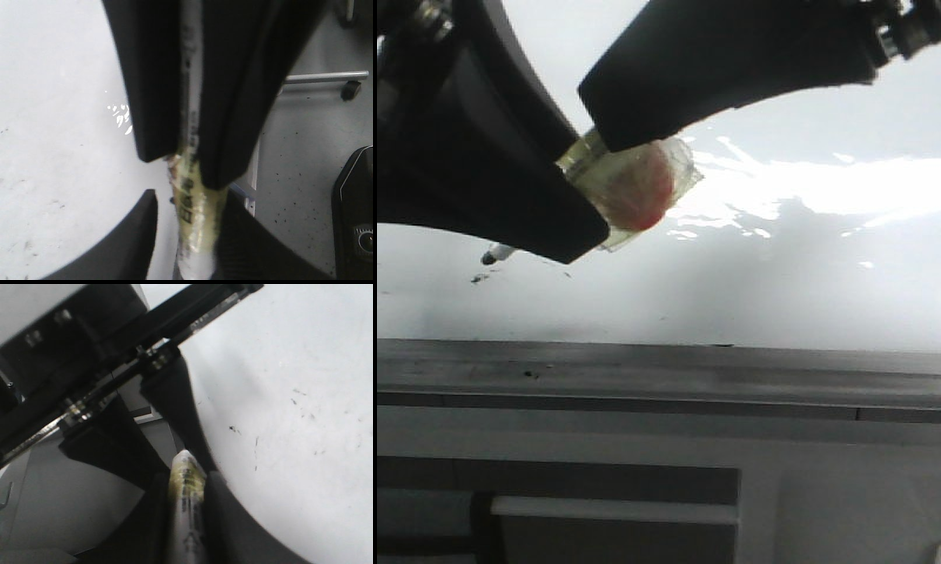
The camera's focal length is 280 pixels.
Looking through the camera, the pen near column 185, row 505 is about 0.096 m away.
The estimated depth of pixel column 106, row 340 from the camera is 0.113 m.
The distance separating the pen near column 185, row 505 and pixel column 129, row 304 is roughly 0.080 m.
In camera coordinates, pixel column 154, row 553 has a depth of 0.066 m.
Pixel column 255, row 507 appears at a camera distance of 0.218 m.
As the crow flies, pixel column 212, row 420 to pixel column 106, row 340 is 0.169 m.
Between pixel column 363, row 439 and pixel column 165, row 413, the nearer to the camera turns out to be pixel column 165, row 413.
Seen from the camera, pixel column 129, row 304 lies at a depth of 0.114 m.
